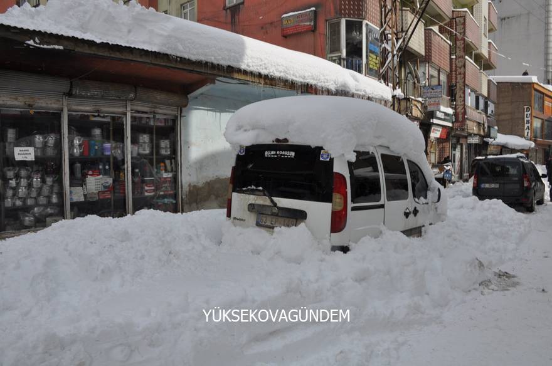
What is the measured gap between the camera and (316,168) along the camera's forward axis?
4625 mm

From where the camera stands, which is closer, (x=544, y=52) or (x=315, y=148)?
(x=315, y=148)

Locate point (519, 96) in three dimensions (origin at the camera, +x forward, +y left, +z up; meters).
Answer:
(43.28, -26.13, 9.25)

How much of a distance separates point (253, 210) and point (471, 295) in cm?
284

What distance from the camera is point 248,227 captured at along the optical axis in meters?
5.20

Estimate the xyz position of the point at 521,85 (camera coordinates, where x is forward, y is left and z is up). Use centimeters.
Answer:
(4303, -2618, 1040)

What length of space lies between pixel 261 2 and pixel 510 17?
4451 centimetres

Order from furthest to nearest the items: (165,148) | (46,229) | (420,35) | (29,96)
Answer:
(420,35) → (165,148) → (29,96) → (46,229)

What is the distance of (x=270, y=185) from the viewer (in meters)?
5.01

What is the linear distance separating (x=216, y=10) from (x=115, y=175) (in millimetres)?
12800

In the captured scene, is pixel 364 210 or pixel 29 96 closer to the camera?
pixel 364 210

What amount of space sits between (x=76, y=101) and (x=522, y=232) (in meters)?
9.58

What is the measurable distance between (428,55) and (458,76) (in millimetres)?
5315

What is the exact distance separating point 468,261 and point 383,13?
11678 millimetres

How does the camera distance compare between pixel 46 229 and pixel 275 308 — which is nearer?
pixel 275 308

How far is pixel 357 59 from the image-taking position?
49.9ft

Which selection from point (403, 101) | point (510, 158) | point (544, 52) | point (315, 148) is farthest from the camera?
point (544, 52)

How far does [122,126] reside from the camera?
8.76 meters

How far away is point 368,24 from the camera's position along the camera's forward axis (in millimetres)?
15211

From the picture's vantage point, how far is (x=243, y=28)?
17.8 meters

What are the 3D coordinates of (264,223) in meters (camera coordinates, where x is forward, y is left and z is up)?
(5.02, 0.14, -0.50)

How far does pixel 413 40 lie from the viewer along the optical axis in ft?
63.0

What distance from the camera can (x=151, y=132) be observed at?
936 cm
